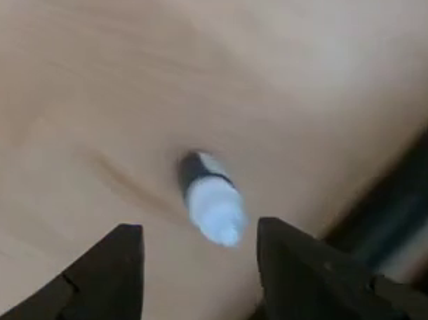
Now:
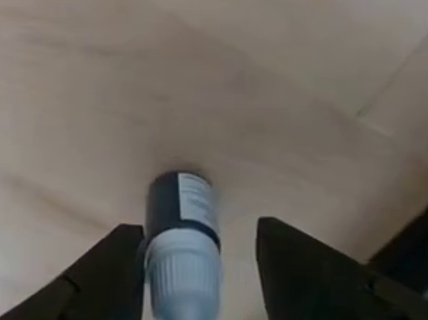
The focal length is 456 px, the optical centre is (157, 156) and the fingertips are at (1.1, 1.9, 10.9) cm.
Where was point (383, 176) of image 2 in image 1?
[331, 162]
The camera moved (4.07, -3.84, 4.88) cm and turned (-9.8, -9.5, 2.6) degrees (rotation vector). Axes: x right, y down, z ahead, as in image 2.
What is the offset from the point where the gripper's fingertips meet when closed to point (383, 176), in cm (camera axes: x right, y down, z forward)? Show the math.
Same point in image 1: (331, 162)
Lens distortion: small
Without the rotation = (331, 162) rotated by (9.8, 9.5, -2.6) degrees = (426, 70)
Shift in y = 70 - 176 = -106 px
Pixels from centre = 70 - 156 = -86 px
Depth = (focal length * move down - pixels from centre * move ahead) / shift = (456 * (-3.84) - (-86) * 4.88) / (-106) = (-1751.04 - (-419.68)) / (-106) = -1331.36 / (-106) = 12.6 cm
Right of the camera = (x - centre x) * depth / focal length = (383 - 157) * 12.6 / 456 = 6.2 cm
Down from the camera = (y - centre y) * depth / focal length = (176 - 156) * 12.6 / 456 = 0.6 cm
From the fingertips = (right, down, depth) - fingertips = (6.2, 0.6, 12.6) - (1.1, 1.9, 10.9) = (5.1, -1.3, 1.7) cm
Would the fingertips close on that exact spot? no
